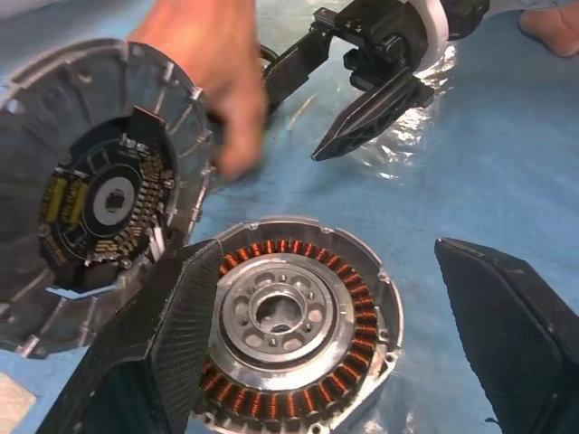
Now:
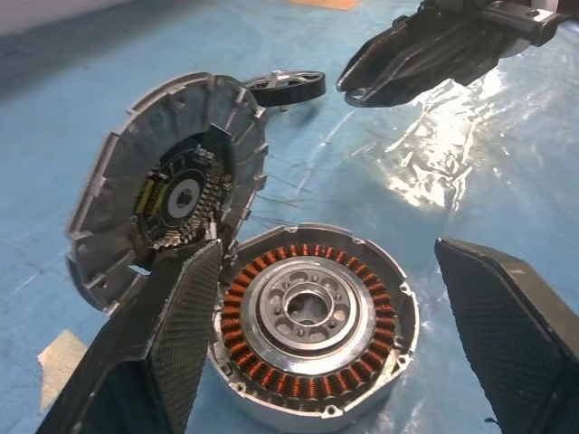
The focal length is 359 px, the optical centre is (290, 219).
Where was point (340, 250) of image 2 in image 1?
[308, 243]
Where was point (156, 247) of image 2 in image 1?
[86, 263]
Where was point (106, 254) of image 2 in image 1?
[6, 278]
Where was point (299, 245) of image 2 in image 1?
[263, 243]
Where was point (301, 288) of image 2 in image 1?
[269, 291]
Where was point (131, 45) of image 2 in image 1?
hidden
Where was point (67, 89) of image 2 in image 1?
out of view
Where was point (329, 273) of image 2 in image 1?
[299, 270]
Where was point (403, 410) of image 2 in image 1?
[397, 416]
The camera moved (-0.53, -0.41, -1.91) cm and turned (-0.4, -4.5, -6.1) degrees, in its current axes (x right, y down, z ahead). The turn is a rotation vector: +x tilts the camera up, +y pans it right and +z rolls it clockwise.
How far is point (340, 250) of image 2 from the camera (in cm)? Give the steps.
Same point in image 1: (308, 243)
Lens distortion: small
With the camera's turn undone = (308, 243) rotated by (0.4, 4.5, 6.1) degrees = (334, 244)
Shift in x = 334 − 340 = -6 px, too small to triangulate
Estimated depth ≈ 19.0 cm
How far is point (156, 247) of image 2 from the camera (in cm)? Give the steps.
Same point in image 1: (86, 263)
Lens distortion: small
With the camera's turn undone = (86, 263) rotated by (0.4, 4.5, 6.1) degrees = (119, 239)
Shift in x = 119 − 156 = -37 px
Pixels from centre = 119 − 290 = -171 px
Depth = (focal length × move right − pixels from centre × move ahead) ÷ shift = (359 × (-0.53) − (-171) × (-1.91)) ÷ (-37) = (-190.27 − 326.61) ÷ (-37) = -516.88 ÷ (-37) = 14.0 cm
